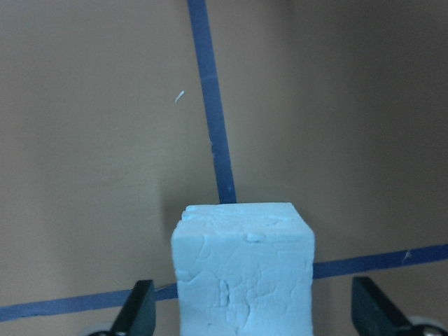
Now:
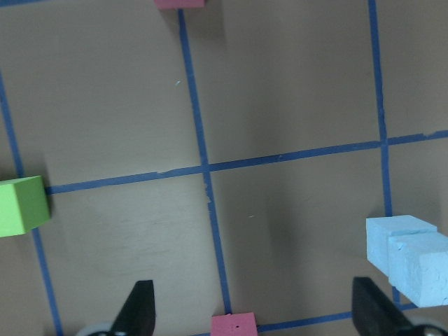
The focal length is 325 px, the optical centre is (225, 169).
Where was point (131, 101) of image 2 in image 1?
[75, 137]
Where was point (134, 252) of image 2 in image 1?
out of view
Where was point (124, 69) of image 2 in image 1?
[57, 67]
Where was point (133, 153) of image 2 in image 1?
[82, 250]
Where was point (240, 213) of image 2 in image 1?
out of view
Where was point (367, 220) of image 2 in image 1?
out of view
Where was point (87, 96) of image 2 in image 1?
out of view
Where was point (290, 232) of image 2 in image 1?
out of view
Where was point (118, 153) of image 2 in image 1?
[51, 250]
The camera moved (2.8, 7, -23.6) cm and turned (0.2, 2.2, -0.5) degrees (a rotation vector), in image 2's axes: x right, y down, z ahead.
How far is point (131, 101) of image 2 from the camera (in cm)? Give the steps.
In image 1: (75, 137)
Lens distortion: small
Without the rotation = (75, 137) rotated by (-0.2, -2.2, 0.5) degrees = (60, 136)
Shift in x = 60 - 131 = -71 px
Pixels from centre = 60 - 225 = -165 px
Depth = (focal length * move right - pixels from centre * move ahead) / shift = (325 * 2.8 - (-165) * (-23.6)) / (-71) = (910 - 3894) / (-71) = -2984 / (-71) = 42.0 cm
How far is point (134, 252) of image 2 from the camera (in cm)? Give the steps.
In image 1: out of view, so can't triangulate
Depth ≈ 44.5 cm
